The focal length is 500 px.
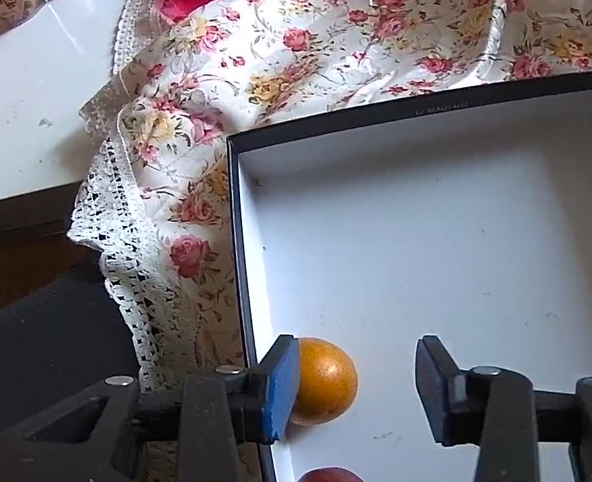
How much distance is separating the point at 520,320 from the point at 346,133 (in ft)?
0.40

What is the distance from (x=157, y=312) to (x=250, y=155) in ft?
0.30

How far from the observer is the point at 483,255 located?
0.745ft

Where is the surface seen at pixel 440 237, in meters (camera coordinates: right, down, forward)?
(0.069, -0.002, 0.234)

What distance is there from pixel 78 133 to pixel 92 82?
2.31 inches

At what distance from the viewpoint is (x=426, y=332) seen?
219mm

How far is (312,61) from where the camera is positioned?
344 mm

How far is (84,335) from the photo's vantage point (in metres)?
0.20

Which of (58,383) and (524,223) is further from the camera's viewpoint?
(524,223)

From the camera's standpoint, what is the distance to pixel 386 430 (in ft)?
0.68

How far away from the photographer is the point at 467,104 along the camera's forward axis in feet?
0.75

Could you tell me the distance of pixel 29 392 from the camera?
166mm

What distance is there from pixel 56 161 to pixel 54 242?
8.5 centimetres

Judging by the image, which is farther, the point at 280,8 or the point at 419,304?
the point at 280,8

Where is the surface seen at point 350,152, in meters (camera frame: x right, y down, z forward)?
(0.027, -0.044, 0.249)

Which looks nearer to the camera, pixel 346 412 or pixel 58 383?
pixel 58 383

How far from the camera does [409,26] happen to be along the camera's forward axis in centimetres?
35.8

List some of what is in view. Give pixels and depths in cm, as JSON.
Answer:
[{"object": "small orange", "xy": [326, 383], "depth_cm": 19.0}, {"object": "box", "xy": [491, 263], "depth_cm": 22.5}]
